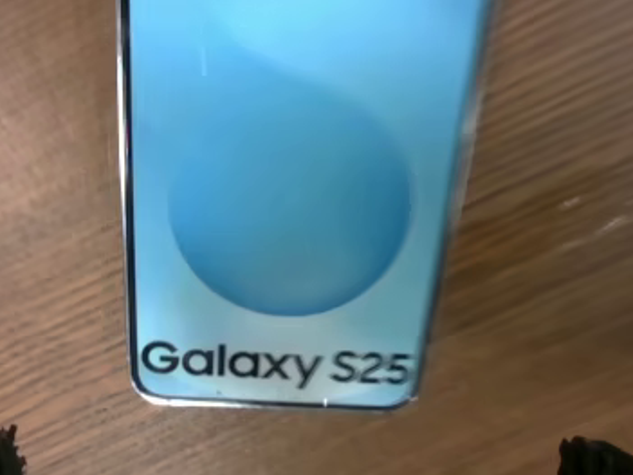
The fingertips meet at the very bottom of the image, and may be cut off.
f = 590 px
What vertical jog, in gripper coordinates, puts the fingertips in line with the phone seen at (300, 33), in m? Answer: up 0.06 meters
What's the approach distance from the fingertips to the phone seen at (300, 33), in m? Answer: 0.05 meters
